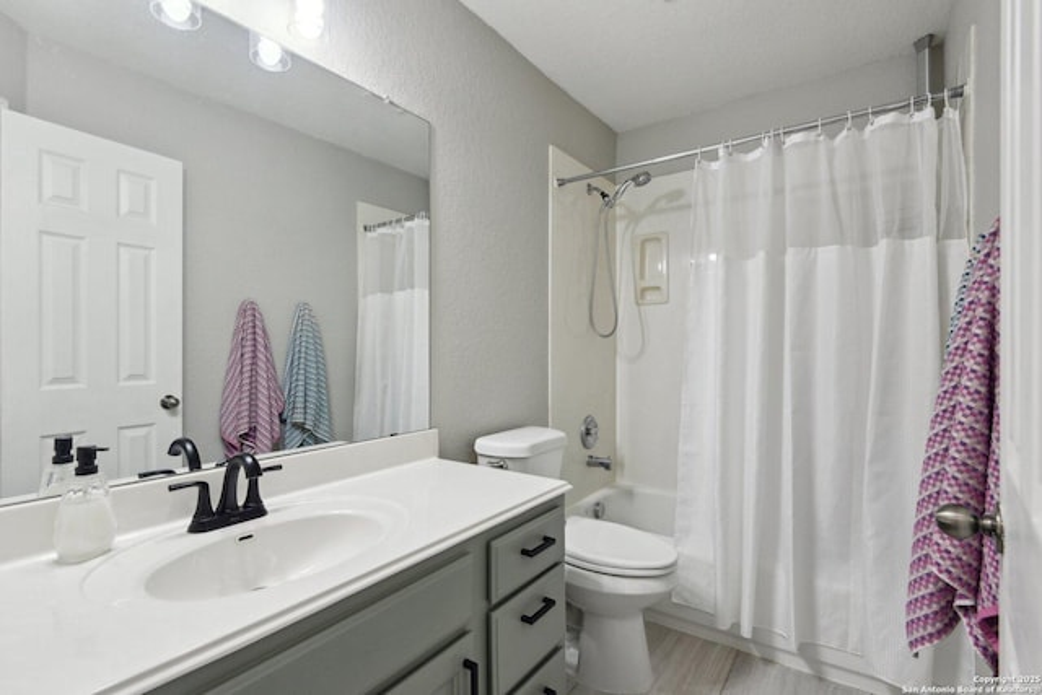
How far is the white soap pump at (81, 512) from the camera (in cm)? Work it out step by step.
Edge pixels: (84, 445), (83, 562)
Actual span ≈ 20.0 cm
Span in pixels = √((84 − 83)² + (562 − 445)²) = 117 px
Focal length ≈ 500 px
Distance = focal length × actual span / span in pixels = 500 × 20.0 / 117 = 85.5 cm
